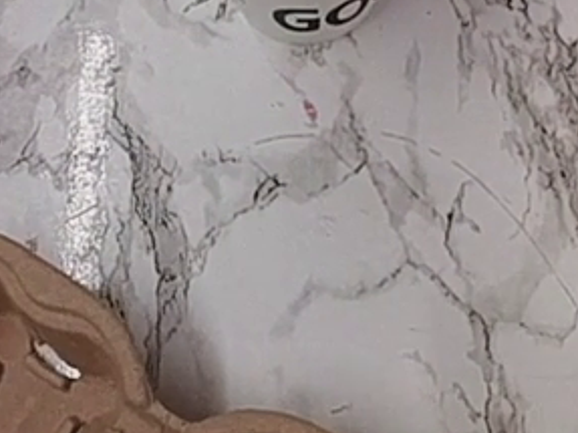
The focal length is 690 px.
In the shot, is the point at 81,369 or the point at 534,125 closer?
the point at 81,369

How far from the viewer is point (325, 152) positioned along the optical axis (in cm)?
26.2

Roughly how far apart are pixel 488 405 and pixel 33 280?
6.24 inches

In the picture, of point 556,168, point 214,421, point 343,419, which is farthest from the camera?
point 556,168

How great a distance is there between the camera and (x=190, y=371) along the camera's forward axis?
241 millimetres

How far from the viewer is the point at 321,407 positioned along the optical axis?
0.776 ft

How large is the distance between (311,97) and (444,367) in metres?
0.114

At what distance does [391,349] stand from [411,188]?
2.39 inches

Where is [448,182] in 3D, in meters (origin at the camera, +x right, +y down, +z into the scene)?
(0.060, -0.013, 0.257)

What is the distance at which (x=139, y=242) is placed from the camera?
255mm

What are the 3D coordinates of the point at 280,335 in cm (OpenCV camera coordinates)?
(-0.3, 4.2, 24.4)

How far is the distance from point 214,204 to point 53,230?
2.51 inches

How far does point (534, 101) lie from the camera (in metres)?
0.265

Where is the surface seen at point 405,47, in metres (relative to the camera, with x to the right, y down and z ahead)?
(0.047, -0.069, 0.274)

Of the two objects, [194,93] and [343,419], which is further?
[194,93]

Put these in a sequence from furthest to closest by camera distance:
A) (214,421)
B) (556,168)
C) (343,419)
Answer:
(556,168)
(343,419)
(214,421)

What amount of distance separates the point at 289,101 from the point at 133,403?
0.131 m

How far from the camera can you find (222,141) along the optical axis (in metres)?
0.265

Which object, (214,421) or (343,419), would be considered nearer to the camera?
(214,421)

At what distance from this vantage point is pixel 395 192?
0.257m

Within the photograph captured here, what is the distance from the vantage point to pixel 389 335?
0.242 meters

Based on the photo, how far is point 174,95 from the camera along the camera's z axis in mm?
272

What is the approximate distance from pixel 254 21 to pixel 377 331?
13.0 centimetres
